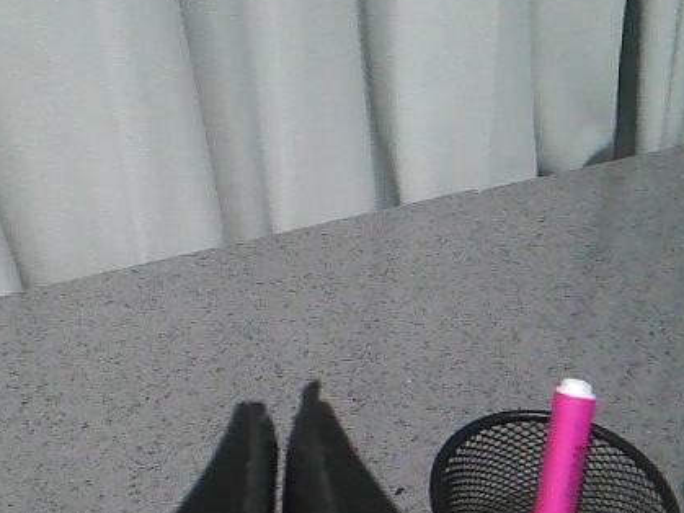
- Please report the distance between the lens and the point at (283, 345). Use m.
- About 0.536 m from the camera.
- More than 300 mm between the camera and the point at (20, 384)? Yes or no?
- yes
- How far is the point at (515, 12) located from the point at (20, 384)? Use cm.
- ~44.9 cm
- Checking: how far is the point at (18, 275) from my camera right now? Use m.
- Roughly 0.601 m.
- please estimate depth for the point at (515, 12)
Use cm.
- It's about 62.8 cm away.
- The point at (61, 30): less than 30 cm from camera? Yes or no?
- no
